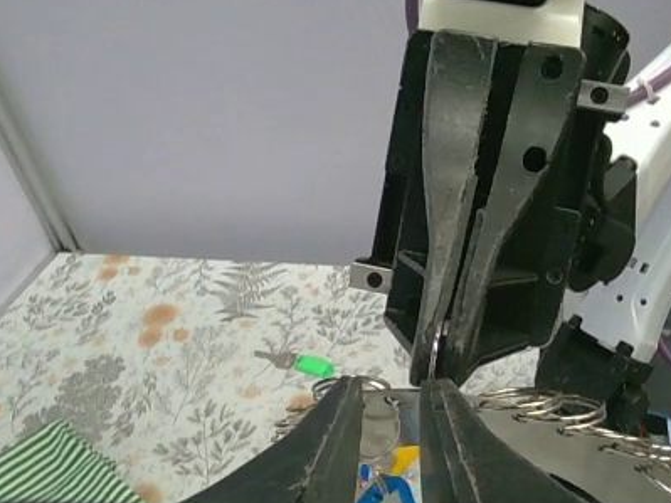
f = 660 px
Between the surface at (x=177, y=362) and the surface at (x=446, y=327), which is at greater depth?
the surface at (x=177, y=362)
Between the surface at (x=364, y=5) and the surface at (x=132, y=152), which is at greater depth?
the surface at (x=132, y=152)
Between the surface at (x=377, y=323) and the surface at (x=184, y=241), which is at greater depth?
the surface at (x=184, y=241)
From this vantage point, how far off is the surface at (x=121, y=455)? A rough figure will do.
27 in
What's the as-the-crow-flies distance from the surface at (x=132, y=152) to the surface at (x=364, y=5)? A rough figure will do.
15 in
